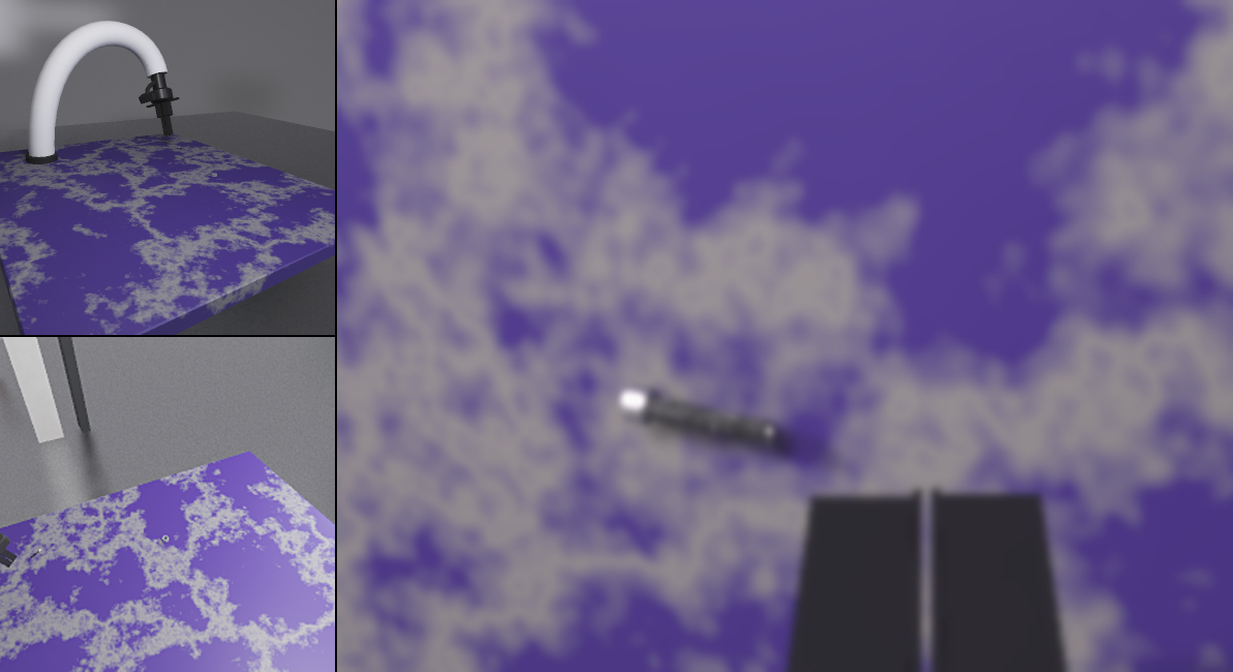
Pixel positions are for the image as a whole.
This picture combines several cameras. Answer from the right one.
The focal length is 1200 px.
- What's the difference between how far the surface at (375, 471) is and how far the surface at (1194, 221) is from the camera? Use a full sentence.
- The surface at (375, 471) is more remote from the camera than the surface at (1194, 221) by 8 cm.
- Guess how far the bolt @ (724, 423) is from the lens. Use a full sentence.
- The camera sees the bolt @ (724, 423) at a depth of 20 cm.
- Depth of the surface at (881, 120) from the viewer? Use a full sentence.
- The surface at (881, 120) sits 18 cm from the camera.
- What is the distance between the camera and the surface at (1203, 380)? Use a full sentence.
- The surface at (1203, 380) appears at a camera distance of 17 cm.
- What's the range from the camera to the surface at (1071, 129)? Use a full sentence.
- Relative to the camera, the surface at (1071, 129) sits at a depth of 16 cm.
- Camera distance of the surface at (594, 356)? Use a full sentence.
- From the viewpoint of this photo, the surface at (594, 356) is 21 cm away.
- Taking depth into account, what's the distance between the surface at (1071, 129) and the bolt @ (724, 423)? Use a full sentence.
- Taking depth into account, the surface at (1071, 129) and the bolt @ (724, 423) are 7 cm apart.
